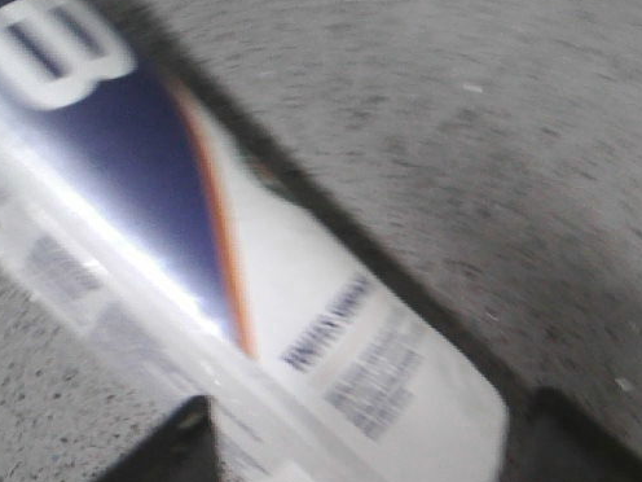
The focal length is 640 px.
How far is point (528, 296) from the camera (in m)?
0.251
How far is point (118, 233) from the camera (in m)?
0.166
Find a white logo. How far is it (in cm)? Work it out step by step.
Pixel: (75, 44)
Endpoints: (17, 1), (74, 103)
Span in the image = √((74 - 17)² + (103 - 1)²) = 117 px
Actual span ≈ 3.1 cm
Depth = focal length · actual span / span in the image = 640 · 3.1 / 117 = 17.0 cm
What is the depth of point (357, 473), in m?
0.171
